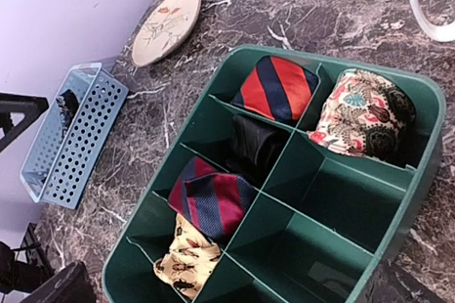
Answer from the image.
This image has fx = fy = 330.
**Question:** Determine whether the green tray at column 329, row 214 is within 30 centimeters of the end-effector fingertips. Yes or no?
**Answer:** Yes

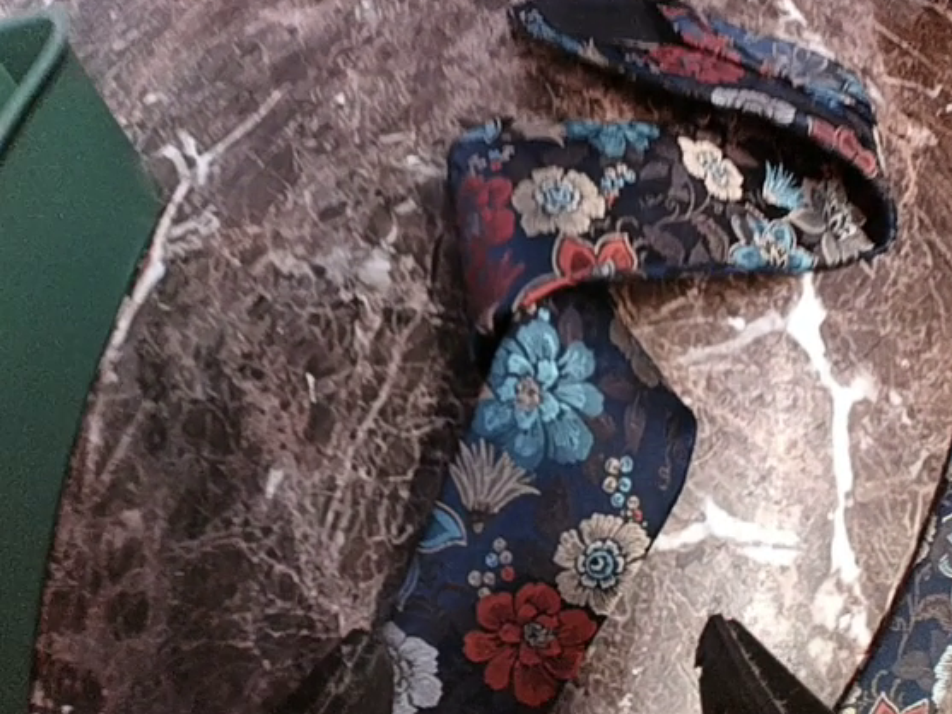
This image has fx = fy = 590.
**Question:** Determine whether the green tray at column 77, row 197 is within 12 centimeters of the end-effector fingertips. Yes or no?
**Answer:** No

